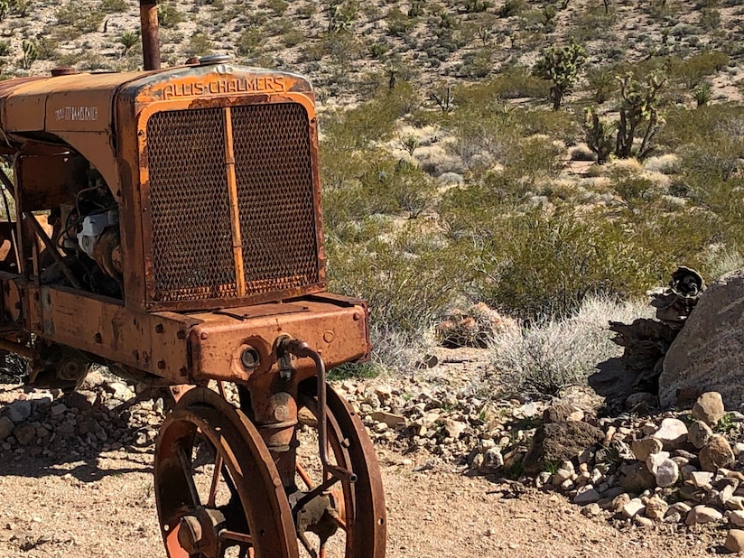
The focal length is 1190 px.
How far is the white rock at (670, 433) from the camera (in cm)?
606.2
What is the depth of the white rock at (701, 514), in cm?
552.0
